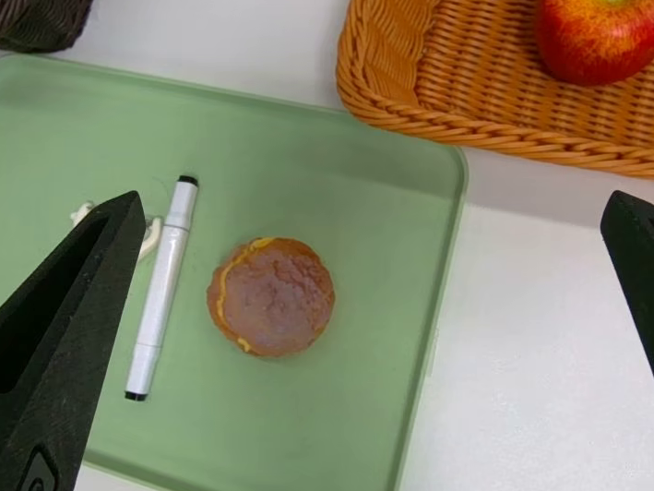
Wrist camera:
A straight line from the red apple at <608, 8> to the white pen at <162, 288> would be 31.7 cm long.
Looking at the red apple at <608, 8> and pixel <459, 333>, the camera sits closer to the red apple at <608, 8>.
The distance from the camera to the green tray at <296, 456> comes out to 37.8 cm.
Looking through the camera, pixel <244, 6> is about 45.5 cm away.
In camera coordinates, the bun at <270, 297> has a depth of 34.4 cm.
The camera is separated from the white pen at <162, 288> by 40.1 cm.
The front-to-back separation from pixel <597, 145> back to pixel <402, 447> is 6.7 cm.
